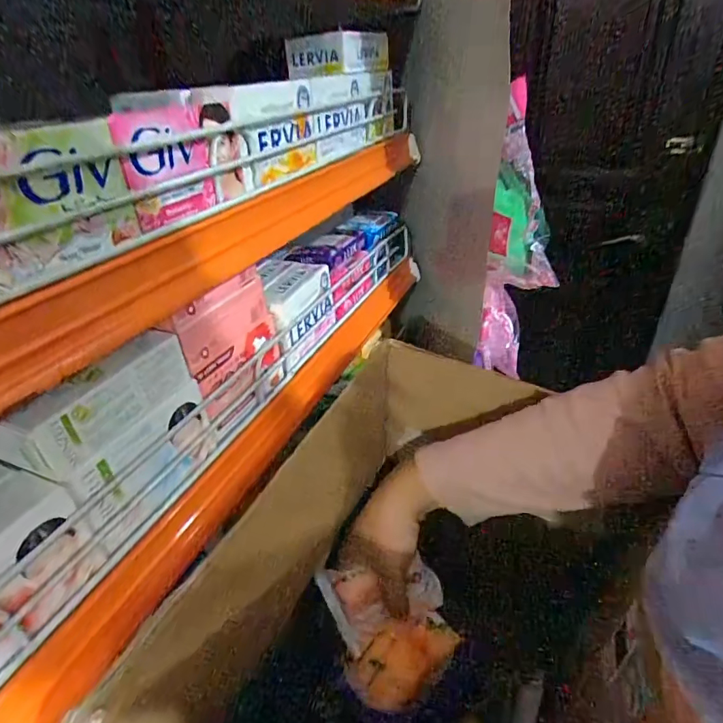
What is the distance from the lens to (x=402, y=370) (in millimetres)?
422

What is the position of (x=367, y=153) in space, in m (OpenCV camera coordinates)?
(0.005, -0.198, 0.436)

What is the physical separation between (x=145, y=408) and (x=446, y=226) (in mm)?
478

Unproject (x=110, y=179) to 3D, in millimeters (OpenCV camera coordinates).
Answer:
(-115, -83, 211)

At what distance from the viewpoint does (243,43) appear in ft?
1.312

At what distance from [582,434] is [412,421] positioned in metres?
0.158

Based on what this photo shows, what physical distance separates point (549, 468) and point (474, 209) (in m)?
0.395

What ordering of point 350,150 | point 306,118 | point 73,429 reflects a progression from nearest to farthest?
point 73,429 < point 306,118 < point 350,150

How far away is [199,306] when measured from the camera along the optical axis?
0.291 meters

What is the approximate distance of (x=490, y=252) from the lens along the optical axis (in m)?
0.445

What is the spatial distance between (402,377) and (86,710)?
1.005 feet

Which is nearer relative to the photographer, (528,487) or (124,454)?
(124,454)

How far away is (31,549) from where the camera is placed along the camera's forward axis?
0.211 meters

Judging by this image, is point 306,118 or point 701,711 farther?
point 306,118

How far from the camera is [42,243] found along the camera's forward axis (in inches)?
7.42

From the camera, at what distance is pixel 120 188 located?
216 mm

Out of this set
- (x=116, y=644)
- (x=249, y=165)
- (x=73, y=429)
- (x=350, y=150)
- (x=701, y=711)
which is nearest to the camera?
(x=701, y=711)

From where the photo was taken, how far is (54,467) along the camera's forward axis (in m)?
0.217

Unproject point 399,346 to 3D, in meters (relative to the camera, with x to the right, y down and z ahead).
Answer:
(0.035, -0.013, 0.423)

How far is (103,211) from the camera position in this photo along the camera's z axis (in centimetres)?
20.9

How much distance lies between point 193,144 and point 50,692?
286 mm

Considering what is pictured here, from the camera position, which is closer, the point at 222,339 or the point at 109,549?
the point at 109,549

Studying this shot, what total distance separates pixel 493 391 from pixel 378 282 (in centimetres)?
19.7
